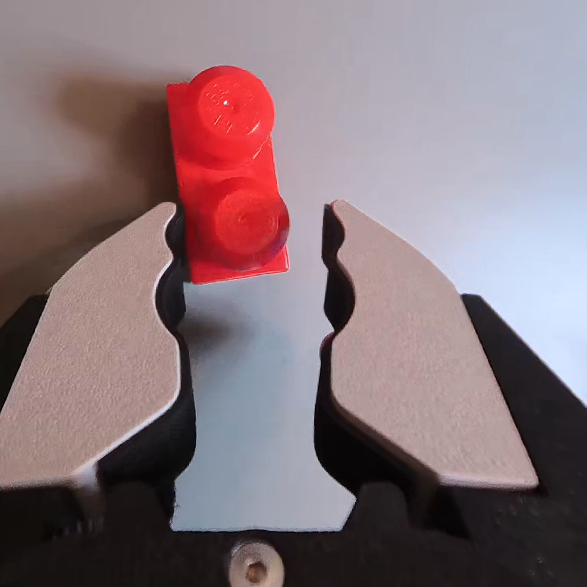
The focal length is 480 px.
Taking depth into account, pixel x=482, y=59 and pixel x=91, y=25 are 15.1cm apart.
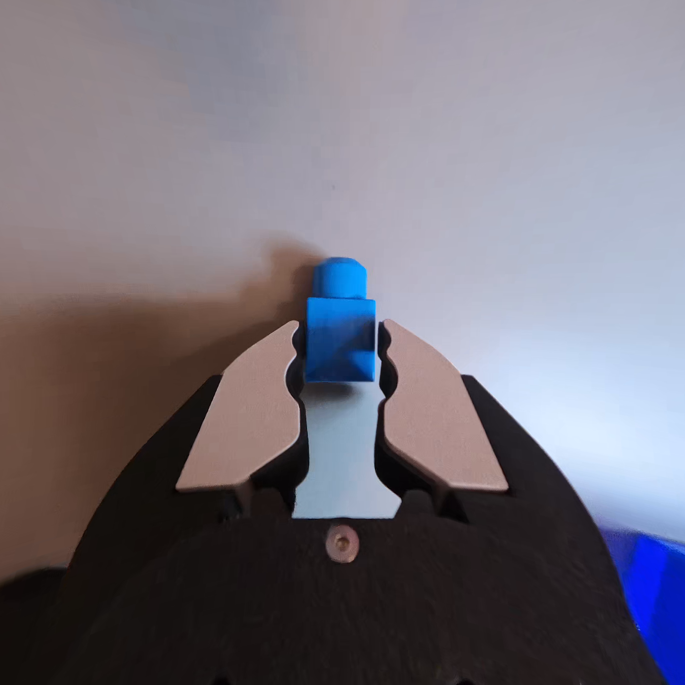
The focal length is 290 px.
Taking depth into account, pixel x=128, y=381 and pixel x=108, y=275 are 5.6cm apart.
